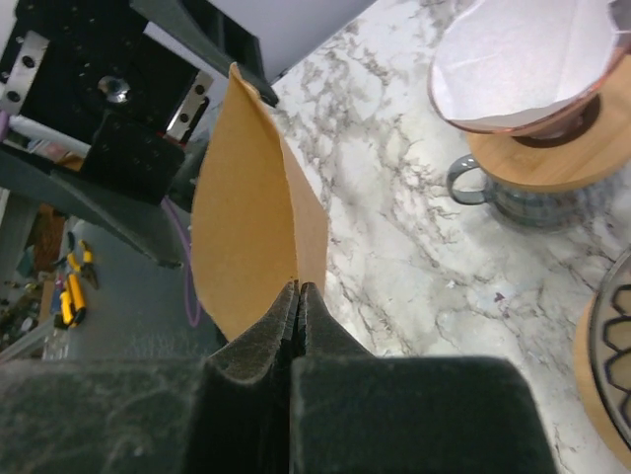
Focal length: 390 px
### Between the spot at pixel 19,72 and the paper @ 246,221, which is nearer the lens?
paper @ 246,221

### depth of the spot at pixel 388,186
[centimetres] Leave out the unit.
46.9

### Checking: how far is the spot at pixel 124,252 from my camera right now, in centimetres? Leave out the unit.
74.9

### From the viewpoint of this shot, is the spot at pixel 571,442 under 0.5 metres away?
Yes.

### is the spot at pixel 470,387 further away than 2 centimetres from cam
Yes.

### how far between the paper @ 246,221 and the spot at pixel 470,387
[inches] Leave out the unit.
5.6

